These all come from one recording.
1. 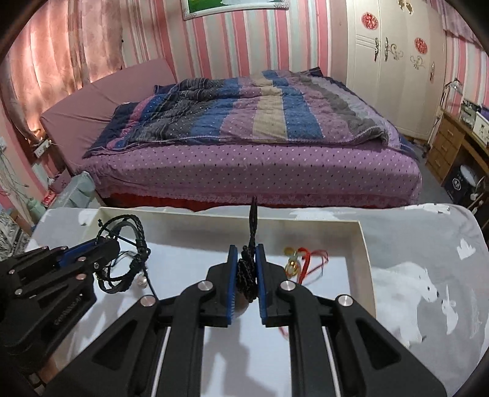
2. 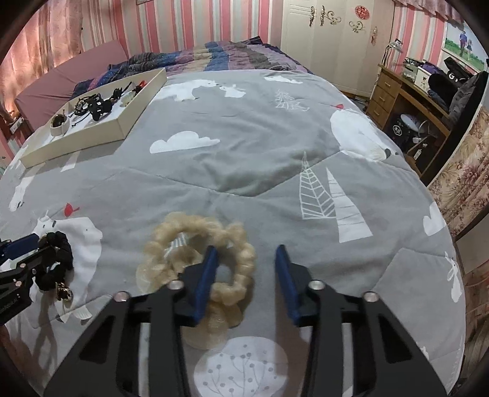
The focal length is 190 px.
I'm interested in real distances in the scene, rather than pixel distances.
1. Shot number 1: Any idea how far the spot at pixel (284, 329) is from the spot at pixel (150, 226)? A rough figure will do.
roughly 182 mm
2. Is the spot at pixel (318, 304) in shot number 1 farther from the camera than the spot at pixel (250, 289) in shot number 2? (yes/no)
no
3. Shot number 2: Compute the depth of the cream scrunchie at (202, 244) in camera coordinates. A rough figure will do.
roughly 121 mm
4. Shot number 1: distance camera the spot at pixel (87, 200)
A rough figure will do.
roughly 933 mm
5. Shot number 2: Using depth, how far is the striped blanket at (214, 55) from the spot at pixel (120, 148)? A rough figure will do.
roughly 1619 mm
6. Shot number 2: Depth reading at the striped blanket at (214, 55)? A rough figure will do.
roughly 1273 mm
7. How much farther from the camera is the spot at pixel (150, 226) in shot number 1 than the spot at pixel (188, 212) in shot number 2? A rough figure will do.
57 mm
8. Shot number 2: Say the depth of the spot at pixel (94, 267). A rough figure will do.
roughly 111 mm
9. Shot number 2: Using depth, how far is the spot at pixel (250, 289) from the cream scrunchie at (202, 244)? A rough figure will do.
roughly 44 mm
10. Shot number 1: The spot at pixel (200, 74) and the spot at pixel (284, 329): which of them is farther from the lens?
the spot at pixel (200, 74)
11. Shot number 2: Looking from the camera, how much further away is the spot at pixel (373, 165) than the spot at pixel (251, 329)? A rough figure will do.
roughly 87 mm
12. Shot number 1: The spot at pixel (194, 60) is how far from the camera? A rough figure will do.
roughly 2006 mm
